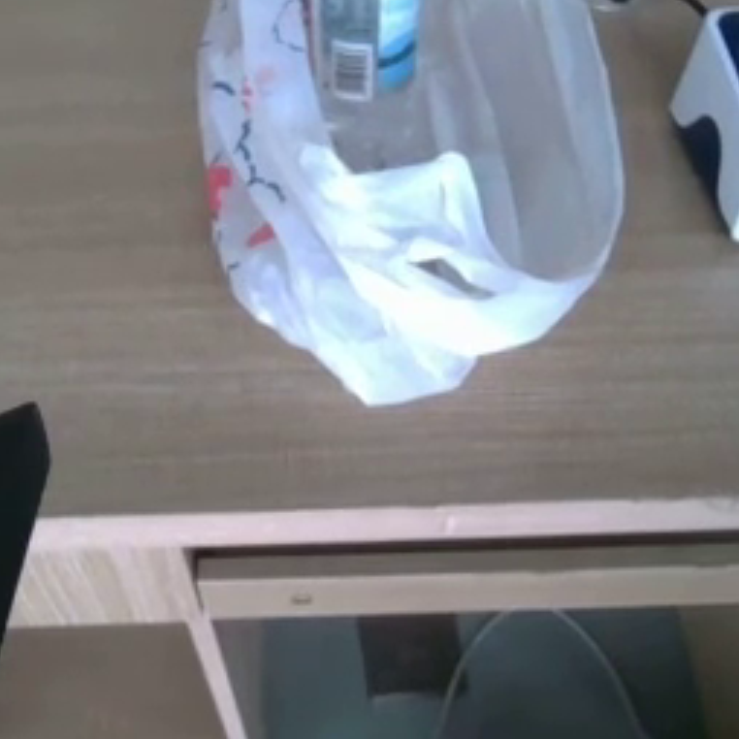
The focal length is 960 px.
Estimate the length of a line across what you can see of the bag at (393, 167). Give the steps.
Actual size ≈ 20.5 cm
Edge pixels: (208, 167), (621, 167)
Size in pixels = 621 - 208 = 413 px
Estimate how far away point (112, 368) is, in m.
0.45
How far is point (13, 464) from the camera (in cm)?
11.9
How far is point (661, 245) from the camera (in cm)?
49.8
